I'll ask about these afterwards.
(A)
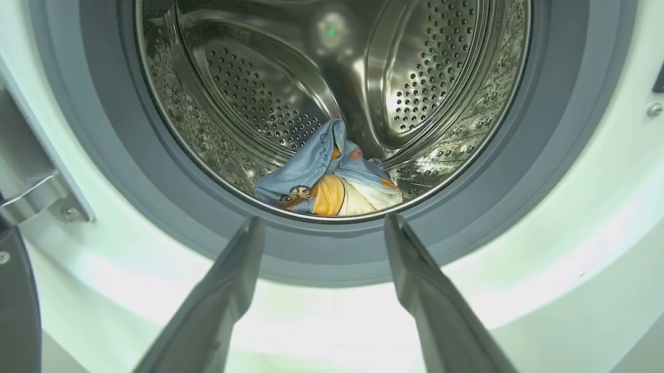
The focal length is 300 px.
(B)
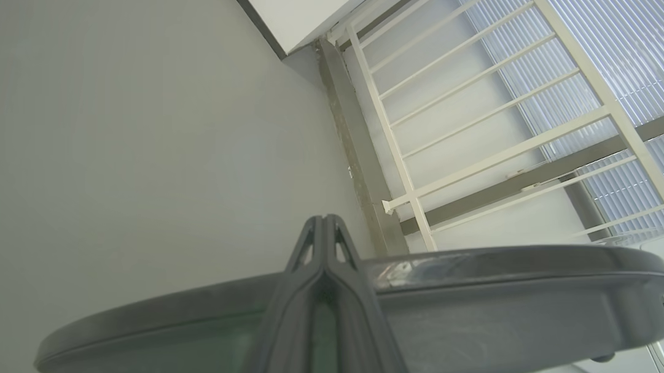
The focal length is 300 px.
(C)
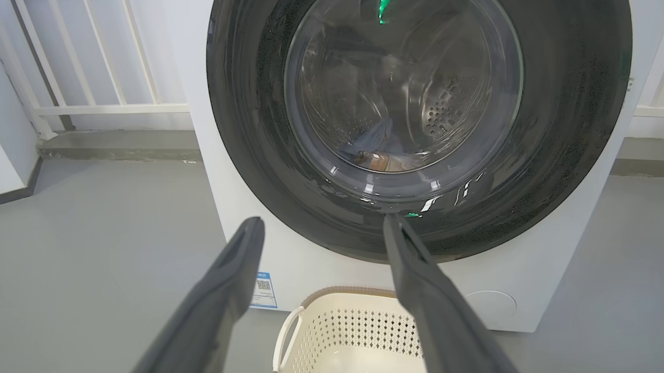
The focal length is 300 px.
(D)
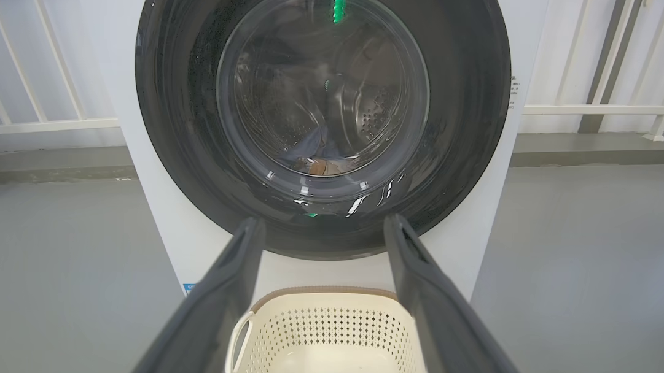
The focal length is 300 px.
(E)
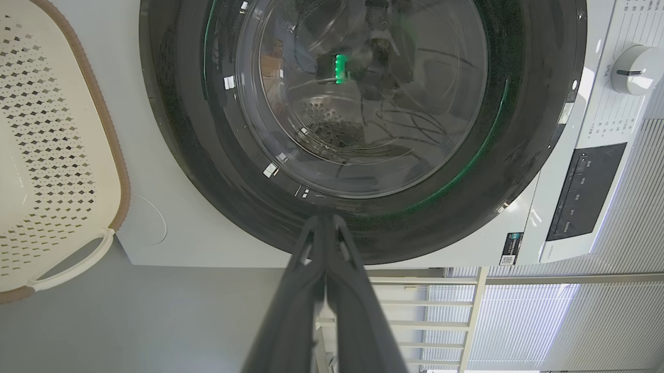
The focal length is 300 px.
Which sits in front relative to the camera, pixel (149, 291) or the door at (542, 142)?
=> The door at (542, 142).
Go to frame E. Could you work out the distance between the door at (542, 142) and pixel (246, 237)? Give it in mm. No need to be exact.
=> About 406 mm.
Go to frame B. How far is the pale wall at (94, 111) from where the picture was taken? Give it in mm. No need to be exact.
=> About 589 mm.
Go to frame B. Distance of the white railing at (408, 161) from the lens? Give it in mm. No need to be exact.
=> About 1167 mm.
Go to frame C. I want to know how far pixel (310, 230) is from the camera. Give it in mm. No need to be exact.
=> About 449 mm.
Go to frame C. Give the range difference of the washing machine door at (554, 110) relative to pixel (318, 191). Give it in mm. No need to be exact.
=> About -118 mm.
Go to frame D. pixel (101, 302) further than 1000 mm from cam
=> No.
